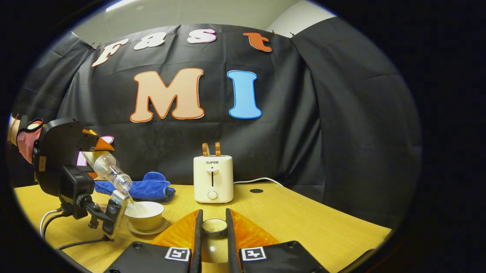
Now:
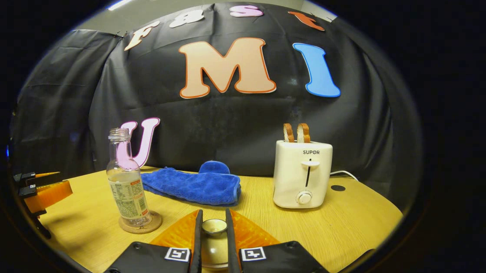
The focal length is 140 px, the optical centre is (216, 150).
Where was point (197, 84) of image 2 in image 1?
[143, 110]
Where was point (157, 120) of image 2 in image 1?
[111, 138]
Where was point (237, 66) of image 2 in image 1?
[175, 96]
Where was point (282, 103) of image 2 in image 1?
[208, 126]
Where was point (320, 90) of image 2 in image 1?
[241, 114]
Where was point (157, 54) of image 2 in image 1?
[116, 78]
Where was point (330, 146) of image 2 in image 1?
[230, 157]
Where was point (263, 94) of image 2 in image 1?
[193, 120]
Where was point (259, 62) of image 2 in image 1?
[194, 92]
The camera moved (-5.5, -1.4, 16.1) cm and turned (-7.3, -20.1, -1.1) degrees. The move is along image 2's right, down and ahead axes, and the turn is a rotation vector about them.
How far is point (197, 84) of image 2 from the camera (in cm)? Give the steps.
Same point in image 1: (143, 110)
Lens distortion: too large to triangulate
Depth ≈ 51.0 cm
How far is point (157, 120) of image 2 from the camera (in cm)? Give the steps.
Same point in image 1: (111, 138)
Lens distortion: too large to triangulate
Depth ≈ 59.6 cm
